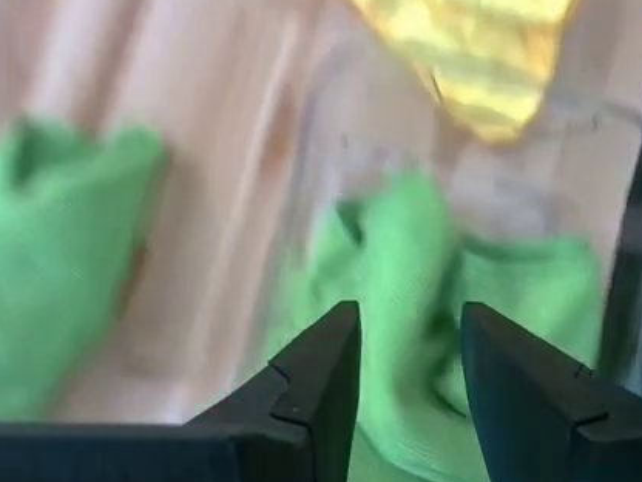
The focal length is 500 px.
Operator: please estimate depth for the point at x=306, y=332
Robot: Roughly 0.088m.
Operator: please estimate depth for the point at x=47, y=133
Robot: Roughly 0.278m.
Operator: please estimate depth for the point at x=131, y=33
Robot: Roughly 0.302m.
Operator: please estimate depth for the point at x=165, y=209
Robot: Roughly 0.295m.
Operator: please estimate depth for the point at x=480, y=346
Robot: Roughly 0.088m.
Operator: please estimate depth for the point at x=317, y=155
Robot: Roughly 0.299m.
